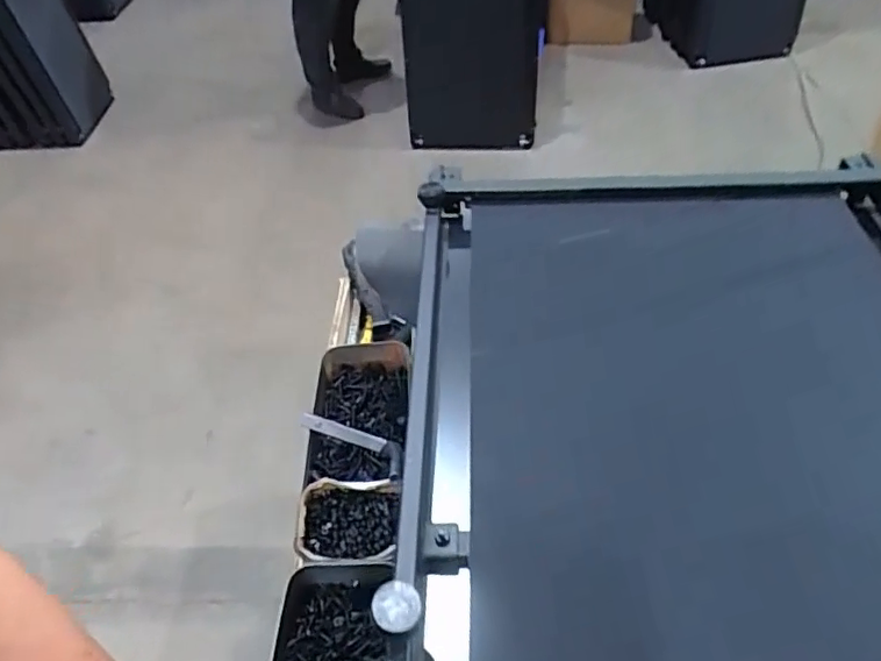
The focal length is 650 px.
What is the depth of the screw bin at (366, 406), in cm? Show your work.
Endpoints: (366, 344), (352, 481)
Actual size: about 18.5 cm
Apparent size = sqrt((366 - 352)^2 + (481 - 344)^2) = 138 px
Depth = focal length * actual size / apparent size = 650 * 18.5 / 138 = 87.1 cm
